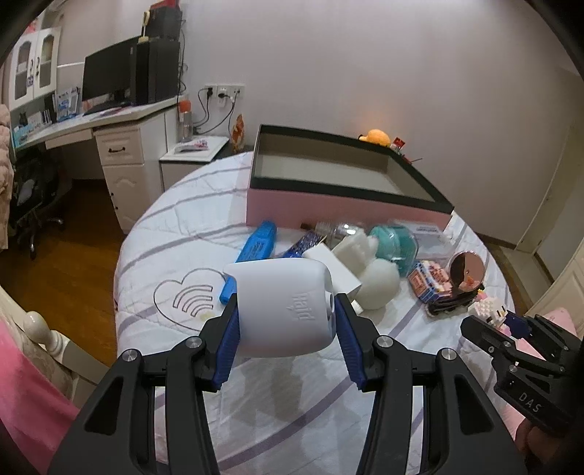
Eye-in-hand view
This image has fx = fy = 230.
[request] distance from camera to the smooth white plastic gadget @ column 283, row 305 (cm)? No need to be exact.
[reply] Close to 10cm.
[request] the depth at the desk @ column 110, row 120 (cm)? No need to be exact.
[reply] Close to 68cm.
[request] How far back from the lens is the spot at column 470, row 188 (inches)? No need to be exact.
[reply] 56in.
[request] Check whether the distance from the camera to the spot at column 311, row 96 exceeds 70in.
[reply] nope
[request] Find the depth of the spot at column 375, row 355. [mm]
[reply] Roughly 71mm from the viewpoint.
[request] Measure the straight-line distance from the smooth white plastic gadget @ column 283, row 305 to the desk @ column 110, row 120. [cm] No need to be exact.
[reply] Somewhere around 115cm.
